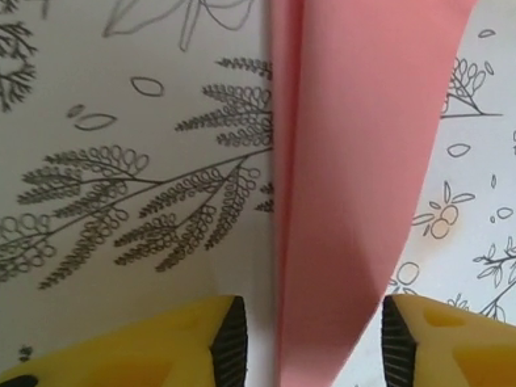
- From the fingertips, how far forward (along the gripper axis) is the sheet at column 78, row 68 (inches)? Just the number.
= 0.3
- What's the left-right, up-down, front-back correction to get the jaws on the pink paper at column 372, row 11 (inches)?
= right 0.4, up 1.9, forward 1.3
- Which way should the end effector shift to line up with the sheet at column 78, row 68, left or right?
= left
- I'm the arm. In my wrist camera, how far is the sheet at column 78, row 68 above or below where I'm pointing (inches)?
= up 1.8
